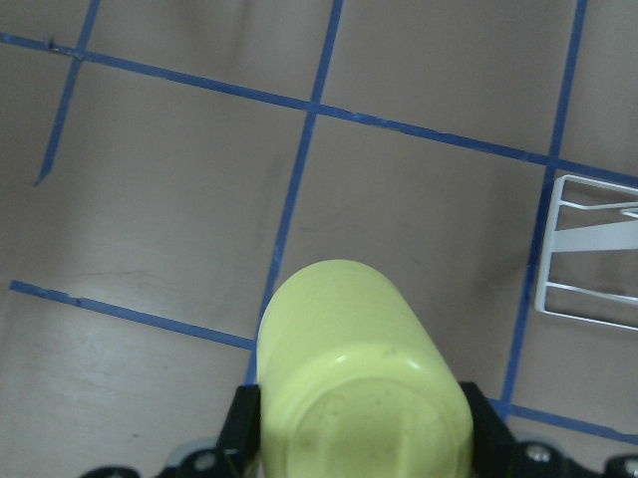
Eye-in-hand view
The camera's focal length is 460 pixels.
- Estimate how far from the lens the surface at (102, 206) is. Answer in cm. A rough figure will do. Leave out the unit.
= 45
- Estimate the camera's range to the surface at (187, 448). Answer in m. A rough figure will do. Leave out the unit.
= 0.44
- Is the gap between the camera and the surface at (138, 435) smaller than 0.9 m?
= yes
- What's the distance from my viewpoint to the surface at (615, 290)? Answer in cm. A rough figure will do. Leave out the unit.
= 43
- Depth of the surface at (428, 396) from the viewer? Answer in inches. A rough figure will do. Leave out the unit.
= 5
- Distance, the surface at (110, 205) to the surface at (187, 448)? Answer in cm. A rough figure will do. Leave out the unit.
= 25
